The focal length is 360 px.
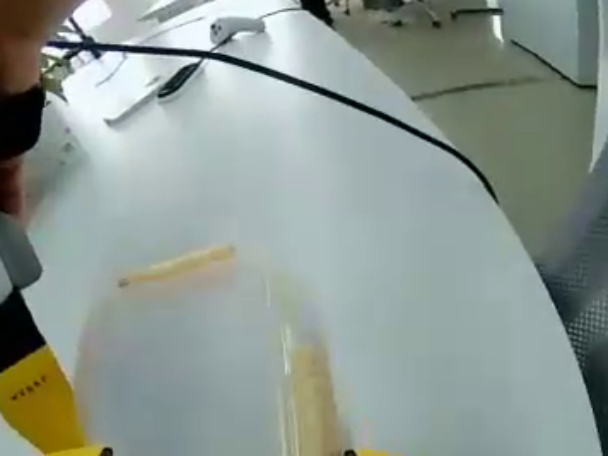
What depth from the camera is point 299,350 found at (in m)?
0.195

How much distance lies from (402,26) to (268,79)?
2.690m

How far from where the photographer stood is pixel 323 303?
0.699ft

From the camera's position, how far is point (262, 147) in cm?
35.0

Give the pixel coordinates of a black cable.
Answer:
(340, 99)

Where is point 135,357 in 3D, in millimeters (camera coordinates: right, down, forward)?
(-114, 87, 215)

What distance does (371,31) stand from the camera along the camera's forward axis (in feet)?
8.522

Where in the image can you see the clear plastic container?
(204, 441)

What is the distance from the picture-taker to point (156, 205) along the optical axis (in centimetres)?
33.3

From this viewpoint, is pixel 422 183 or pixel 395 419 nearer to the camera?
pixel 395 419

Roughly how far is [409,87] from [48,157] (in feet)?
5.944

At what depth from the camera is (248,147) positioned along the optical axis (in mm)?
355

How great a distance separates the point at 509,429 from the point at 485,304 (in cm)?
7.2

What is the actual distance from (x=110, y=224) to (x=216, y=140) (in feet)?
0.483

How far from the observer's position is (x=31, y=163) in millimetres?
447

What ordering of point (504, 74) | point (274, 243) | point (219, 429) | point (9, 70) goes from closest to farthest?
point (9, 70) < point (219, 429) < point (274, 243) < point (504, 74)

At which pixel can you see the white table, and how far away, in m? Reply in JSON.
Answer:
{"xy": [443, 255], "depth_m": 0.217}

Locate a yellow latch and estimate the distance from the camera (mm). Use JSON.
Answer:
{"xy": [178, 267], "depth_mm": 265}

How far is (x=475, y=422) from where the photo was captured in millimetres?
145

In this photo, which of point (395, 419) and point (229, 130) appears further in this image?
point (229, 130)

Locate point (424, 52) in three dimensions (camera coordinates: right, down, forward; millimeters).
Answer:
(851, -1190, 2136)
